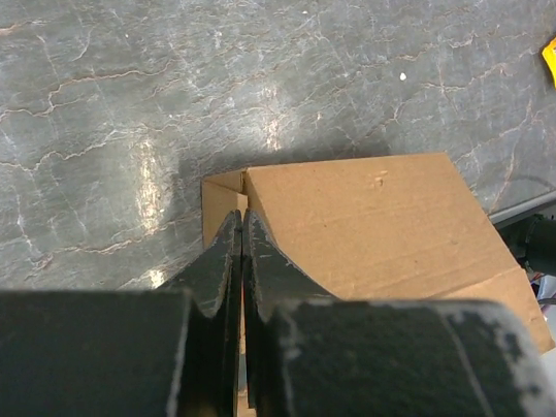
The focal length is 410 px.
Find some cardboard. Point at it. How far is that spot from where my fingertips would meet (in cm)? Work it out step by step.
Where the fingertips would meet: pixel (241, 223), depth ≈ 14.9 cm
Cardboard: pixel (391, 226), depth ≈ 22.8 cm
Forward = object depth - fingertip depth = 22.8 - 14.9 = 7.9 cm
Right of the fingertips ≈ 8.4 cm
Down from the fingertips ≈ 1.2 cm
Straight-line distance = √(forward² + right² + down²) = √(7.9² + 8.4² + 1.2²) = 11.6 cm
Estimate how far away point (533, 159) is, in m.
0.473
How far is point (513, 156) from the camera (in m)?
0.446
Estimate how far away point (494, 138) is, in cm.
42.4
